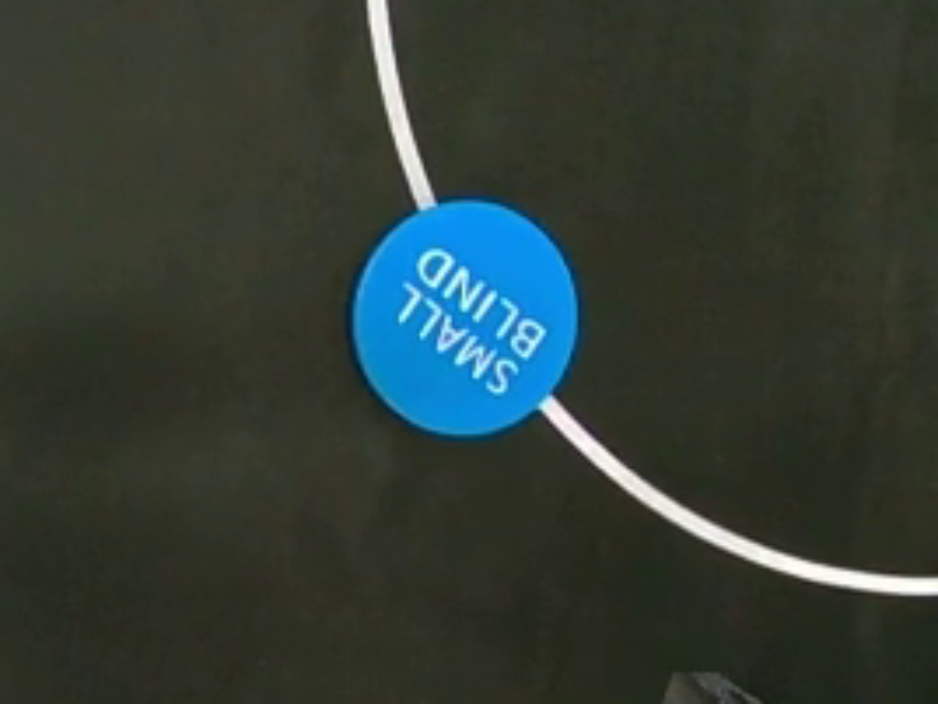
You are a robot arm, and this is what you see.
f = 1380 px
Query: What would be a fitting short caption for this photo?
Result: Poker marker on a curved line
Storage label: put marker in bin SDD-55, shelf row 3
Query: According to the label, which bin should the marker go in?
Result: SDD-55
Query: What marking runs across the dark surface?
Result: A curved white line
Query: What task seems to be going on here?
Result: A poker position marker seems to be being placed or picked up on a dark table.
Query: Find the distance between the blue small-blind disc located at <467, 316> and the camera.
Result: The camera is separated from the blue small-blind disc located at <467, 316> by 29.7 centimeters.
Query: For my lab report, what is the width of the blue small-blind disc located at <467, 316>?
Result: To fit around the blue small-blind disc located at <467, 316>, the fingers should spread 5.1 centimeters.
